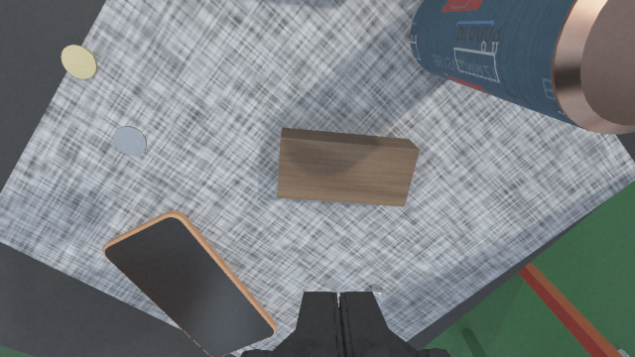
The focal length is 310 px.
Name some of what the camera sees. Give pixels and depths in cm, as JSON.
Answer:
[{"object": "can", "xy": [537, 55], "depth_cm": 9.1}, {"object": "bolt", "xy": [377, 291], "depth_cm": 28.4}, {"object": "coin", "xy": [130, 140], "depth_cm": 22.0}, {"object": "block", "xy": [345, 168], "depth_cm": 21.5}, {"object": "phone", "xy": [190, 284], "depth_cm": 27.2}]

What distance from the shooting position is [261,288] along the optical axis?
0.946 feet

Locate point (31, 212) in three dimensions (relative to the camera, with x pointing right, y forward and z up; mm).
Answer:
(-221, 243, -26)

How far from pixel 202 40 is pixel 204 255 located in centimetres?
16.3

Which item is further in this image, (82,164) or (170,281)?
(170,281)

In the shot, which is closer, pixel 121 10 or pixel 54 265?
pixel 121 10

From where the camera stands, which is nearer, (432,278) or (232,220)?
(232,220)

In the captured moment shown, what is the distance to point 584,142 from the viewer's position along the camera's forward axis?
240mm

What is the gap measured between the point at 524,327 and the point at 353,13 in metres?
2.139

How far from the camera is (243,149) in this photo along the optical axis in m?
0.229

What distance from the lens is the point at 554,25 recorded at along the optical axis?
8.5 centimetres

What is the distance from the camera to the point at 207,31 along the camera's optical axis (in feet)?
0.638

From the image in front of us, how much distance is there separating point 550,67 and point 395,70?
0.426 ft

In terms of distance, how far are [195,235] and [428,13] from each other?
0.730ft

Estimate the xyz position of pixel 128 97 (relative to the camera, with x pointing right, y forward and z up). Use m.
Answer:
(-0.126, 0.209, 0.054)

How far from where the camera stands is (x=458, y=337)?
176.3cm

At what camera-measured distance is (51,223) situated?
0.248m

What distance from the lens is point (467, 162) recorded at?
24.2cm
